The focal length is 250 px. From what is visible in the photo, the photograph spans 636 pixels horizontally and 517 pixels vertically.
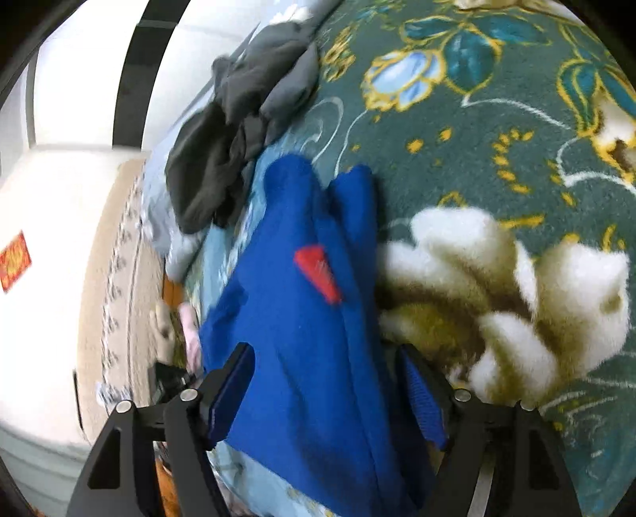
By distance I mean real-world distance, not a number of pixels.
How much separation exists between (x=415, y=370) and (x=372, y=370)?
0.68 inches

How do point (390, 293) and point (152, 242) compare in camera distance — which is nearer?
point (390, 293)

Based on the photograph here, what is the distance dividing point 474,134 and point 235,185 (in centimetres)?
35.2

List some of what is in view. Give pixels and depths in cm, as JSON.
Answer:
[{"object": "green flowered blanket", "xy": [477, 139], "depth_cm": 8.2}]

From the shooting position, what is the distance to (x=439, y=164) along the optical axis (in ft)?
0.33

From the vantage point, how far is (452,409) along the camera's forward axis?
0.07 meters

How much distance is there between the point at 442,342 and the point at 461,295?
2.2cm

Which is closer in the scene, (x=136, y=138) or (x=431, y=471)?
(x=431, y=471)

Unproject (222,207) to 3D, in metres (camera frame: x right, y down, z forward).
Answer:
(-0.178, -0.133, 0.400)

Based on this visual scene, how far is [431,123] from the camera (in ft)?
0.34

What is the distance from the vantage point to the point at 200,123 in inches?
12.37

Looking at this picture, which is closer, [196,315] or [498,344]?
[498,344]

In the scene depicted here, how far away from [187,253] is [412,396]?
0.94 meters

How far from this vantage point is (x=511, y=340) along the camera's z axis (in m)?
0.07

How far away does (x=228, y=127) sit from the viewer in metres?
0.35

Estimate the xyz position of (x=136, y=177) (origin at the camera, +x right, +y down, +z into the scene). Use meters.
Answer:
(-1.175, -0.654, 1.113)

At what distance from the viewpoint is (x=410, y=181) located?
0.381 feet

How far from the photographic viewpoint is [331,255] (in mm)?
101
